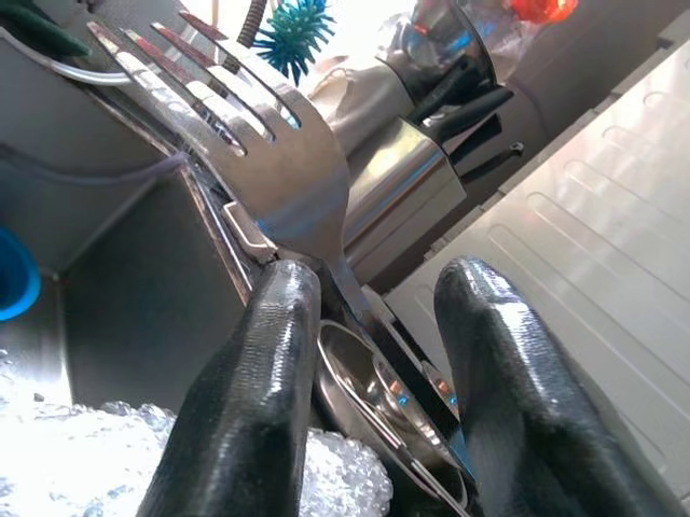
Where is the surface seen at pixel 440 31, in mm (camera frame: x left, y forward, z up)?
(-107, 503, 262)

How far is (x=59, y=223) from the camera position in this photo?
49.4 cm

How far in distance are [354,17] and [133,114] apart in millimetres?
291

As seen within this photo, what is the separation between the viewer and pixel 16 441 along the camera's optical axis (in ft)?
0.327

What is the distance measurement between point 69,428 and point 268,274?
0.074 m

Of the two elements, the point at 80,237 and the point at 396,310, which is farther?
the point at 396,310

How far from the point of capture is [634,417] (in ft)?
1.786

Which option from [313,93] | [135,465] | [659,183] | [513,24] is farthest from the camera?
[659,183]

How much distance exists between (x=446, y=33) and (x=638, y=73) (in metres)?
0.400

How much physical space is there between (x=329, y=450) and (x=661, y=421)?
0.515 metres

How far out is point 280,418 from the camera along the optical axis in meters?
0.058

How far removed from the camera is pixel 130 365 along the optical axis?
0.403m

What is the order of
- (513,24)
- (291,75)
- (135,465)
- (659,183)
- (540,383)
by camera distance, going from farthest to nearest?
(659,183) > (513,24) > (291,75) > (135,465) > (540,383)

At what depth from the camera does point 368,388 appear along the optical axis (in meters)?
0.368

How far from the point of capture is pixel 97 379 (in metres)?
0.417

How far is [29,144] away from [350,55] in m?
0.358

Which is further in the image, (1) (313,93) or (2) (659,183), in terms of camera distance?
(2) (659,183)

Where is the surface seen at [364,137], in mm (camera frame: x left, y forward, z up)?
(-20, 519, 143)

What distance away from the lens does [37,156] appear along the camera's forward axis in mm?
438

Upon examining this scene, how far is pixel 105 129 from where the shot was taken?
0.452 metres

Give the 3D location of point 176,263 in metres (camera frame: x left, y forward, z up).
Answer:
(0.172, 0.433, -0.006)

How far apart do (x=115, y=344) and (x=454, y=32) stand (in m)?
0.495

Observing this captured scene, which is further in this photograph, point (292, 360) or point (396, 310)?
point (396, 310)
